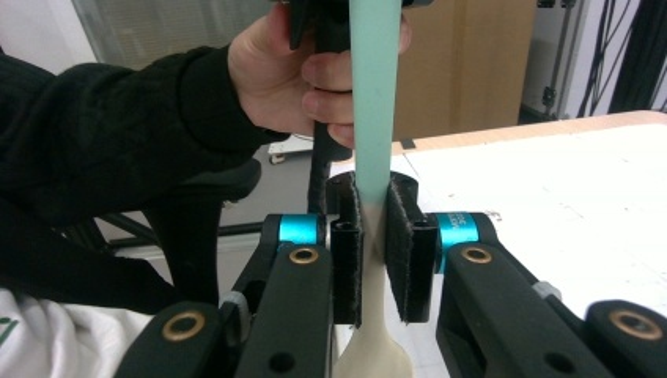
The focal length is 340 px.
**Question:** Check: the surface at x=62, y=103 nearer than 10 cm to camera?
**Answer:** nope

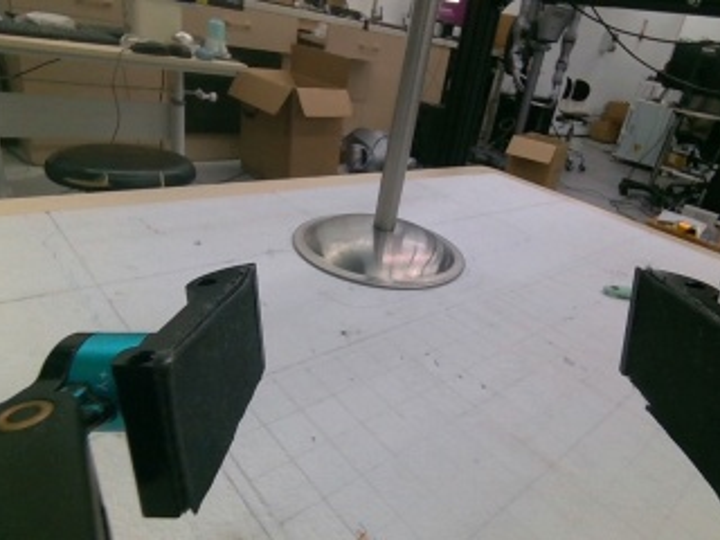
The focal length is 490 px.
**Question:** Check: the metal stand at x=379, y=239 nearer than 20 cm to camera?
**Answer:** nope

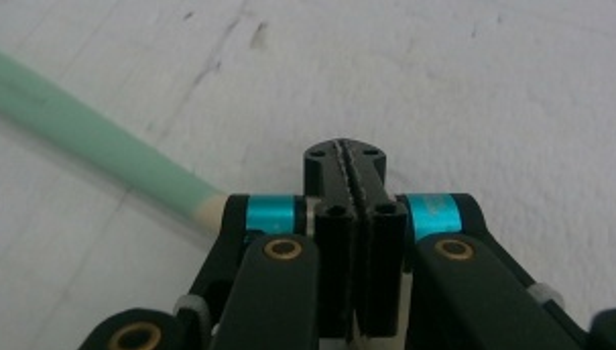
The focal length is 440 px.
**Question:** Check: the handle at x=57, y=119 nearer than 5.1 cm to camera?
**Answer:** nope

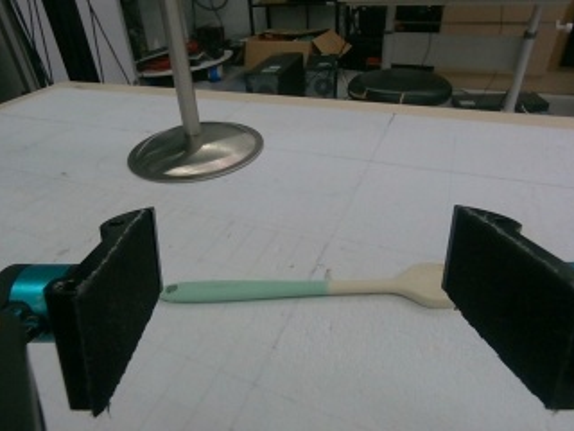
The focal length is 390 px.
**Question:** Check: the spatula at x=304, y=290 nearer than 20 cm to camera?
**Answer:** nope

